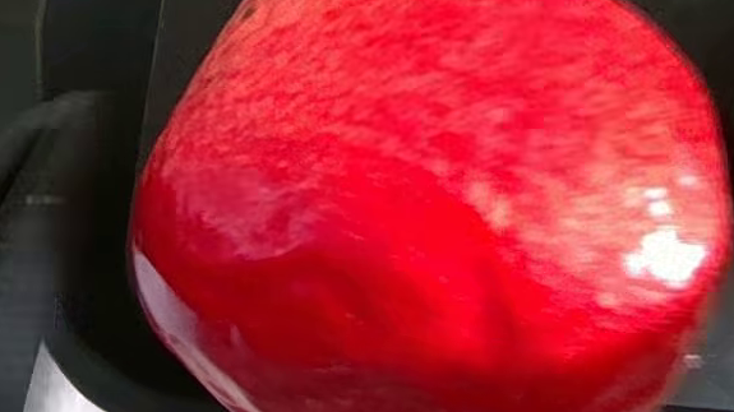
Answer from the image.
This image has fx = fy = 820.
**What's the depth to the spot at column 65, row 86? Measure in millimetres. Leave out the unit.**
150

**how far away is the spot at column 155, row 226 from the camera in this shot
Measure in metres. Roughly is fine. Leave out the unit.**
0.10

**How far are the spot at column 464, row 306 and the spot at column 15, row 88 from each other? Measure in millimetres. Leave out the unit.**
98

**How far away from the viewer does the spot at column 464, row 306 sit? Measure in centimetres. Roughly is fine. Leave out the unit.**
9

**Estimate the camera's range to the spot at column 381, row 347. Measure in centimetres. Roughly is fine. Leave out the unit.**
9

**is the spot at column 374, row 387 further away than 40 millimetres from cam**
Yes

